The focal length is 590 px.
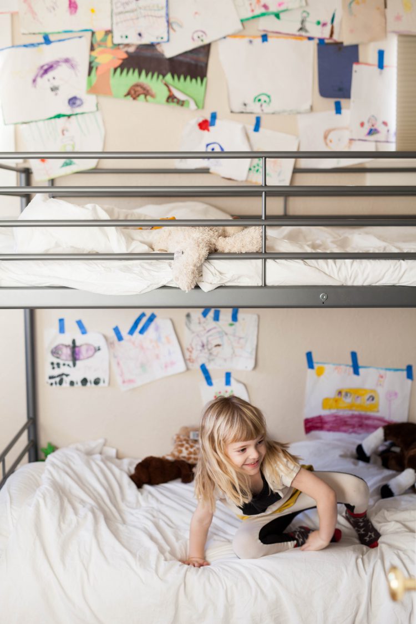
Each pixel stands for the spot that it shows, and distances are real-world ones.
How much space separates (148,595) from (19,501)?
587 mm

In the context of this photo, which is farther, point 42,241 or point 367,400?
point 367,400

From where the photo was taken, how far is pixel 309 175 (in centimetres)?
240

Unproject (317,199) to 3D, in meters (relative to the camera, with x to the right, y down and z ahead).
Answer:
(0.45, -0.46, 2.42)

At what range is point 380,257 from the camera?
5.17 feet

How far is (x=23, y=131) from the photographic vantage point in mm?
2340

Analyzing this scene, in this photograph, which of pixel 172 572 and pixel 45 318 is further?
pixel 45 318

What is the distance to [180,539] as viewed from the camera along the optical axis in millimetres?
1846

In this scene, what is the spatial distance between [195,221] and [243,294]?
235mm

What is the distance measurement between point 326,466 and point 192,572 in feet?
2.81

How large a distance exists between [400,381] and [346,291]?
1.05 meters

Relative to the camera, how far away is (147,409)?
2.53m

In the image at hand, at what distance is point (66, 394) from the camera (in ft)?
8.25

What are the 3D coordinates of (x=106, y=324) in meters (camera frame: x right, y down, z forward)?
(-0.43, 0.05, 2.47)

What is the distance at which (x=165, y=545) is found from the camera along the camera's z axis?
1.79 m

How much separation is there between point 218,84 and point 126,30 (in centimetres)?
41

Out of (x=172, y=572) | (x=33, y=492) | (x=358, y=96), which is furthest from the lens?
(x=358, y=96)

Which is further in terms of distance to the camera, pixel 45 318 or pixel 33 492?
pixel 45 318

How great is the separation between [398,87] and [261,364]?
4.04ft

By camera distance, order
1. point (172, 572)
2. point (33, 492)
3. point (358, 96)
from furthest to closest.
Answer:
point (358, 96) → point (33, 492) → point (172, 572)

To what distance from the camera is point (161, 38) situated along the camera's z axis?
7.50ft

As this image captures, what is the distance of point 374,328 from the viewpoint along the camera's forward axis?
2.49 m

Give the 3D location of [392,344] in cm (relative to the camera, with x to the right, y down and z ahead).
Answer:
(78, 14, 250)
